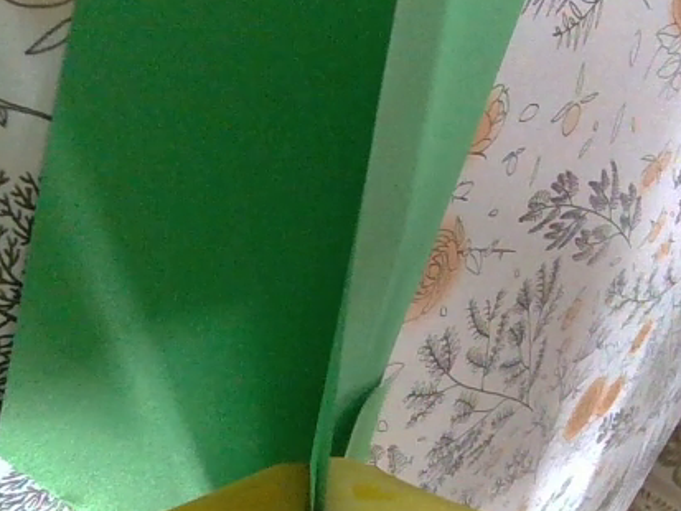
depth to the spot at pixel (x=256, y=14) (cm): 9.3
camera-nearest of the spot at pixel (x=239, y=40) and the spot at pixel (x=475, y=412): spot at pixel (x=239, y=40)
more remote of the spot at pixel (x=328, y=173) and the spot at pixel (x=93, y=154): spot at pixel (x=328, y=173)
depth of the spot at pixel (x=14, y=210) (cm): 8.1
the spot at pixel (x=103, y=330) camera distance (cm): 9.7
